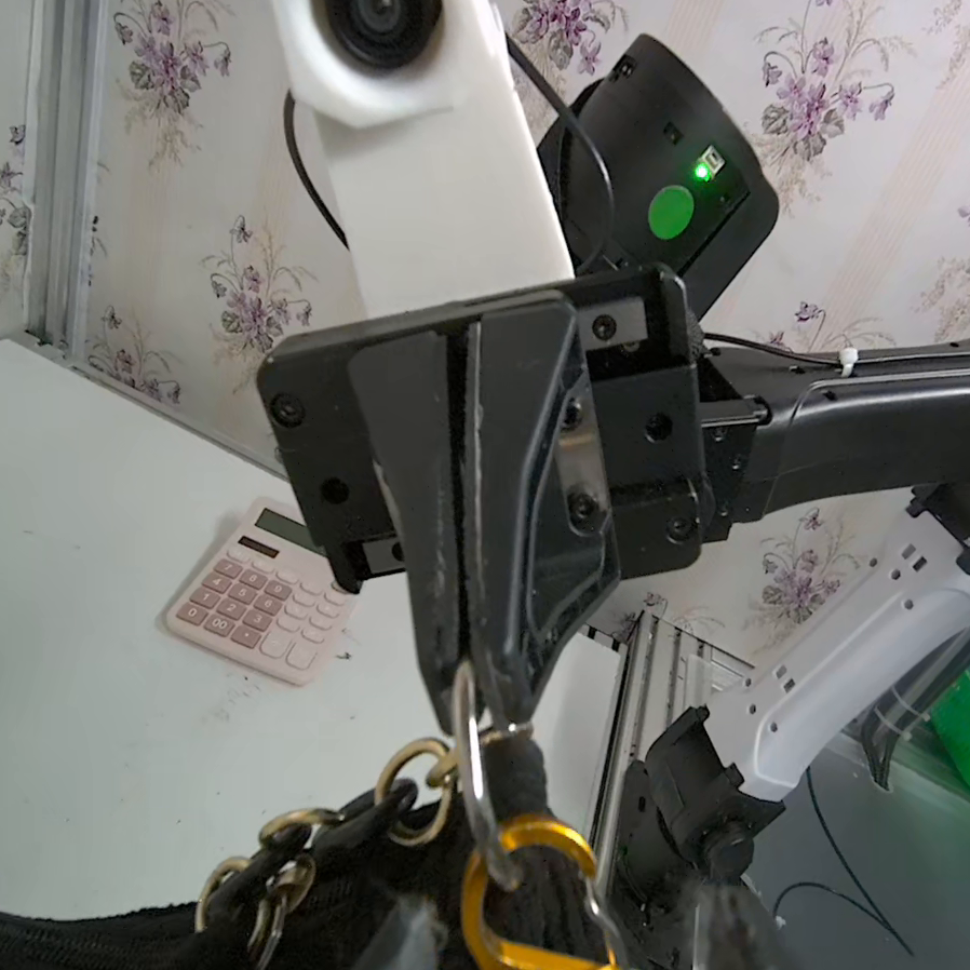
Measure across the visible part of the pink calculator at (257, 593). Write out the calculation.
Physical size ≈ 13.0 cm
Edge pixels: (210, 554), (331, 656)
Apparent size = √((331 − 210)² + (656 − 554)²) = 158 px
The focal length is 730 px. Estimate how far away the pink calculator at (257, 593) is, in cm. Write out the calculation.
Distance = focal length × physical size ÷ apparent size = 730 × 13.0 ÷ 158 = 60.1 cm
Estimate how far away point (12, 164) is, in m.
0.700
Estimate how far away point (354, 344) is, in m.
0.155
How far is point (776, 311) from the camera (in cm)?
69.6
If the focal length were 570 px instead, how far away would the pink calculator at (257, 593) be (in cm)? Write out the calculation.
Distance = focal length × physical size ÷ apparent size = 570 × 13.0 ÷ 158 = 46.9 cm
